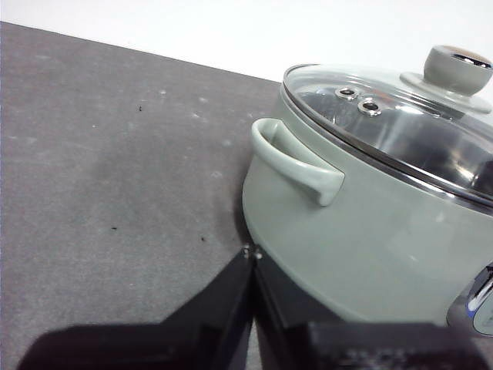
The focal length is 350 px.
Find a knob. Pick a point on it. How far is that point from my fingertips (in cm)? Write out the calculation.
Where the fingertips would meet: pixel (252, 256), depth: about 13.3 cm
Knob: pixel (456, 69), depth: about 24.2 cm
Forward = object depth - fingertip depth = 24.2 - 13.3 = 10.9 cm
Right of the fingertips: about 14.0 cm
Down from the fingertips: about -10.7 cm
Straight-line distance = sqrt(forward^2 + right^2 + down^2) = sqrt(10.9^2 + 14.0^2 + (-10.7)^2) = 20.7 cm
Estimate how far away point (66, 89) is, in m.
0.471
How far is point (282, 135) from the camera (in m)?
0.243
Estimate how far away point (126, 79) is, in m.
0.556
